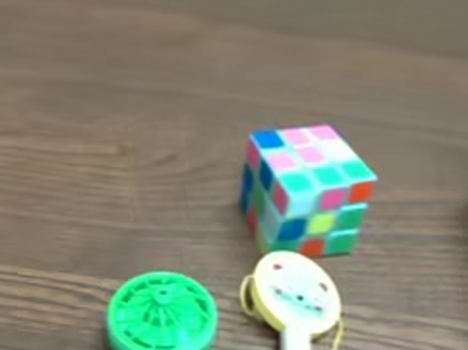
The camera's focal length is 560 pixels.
Query: Shifting the pastel puzzle cube at column 309, row 181 which way, left or right in the camera view, would widen the horizontal gap between it and the green round toy?
Result: Right
Query: Which side of the green round toy, left or right, should a spoon go if it must sit between the green round toy and the pastel puzzle cube at column 309, row 181 in the picture?
Result: Right
Query: If rows were numbered upward starting from the bottom edge, which of the pastel puzzle cube at column 309, row 181 or the green round toy would be in a lower-numbered row?
Result: The green round toy
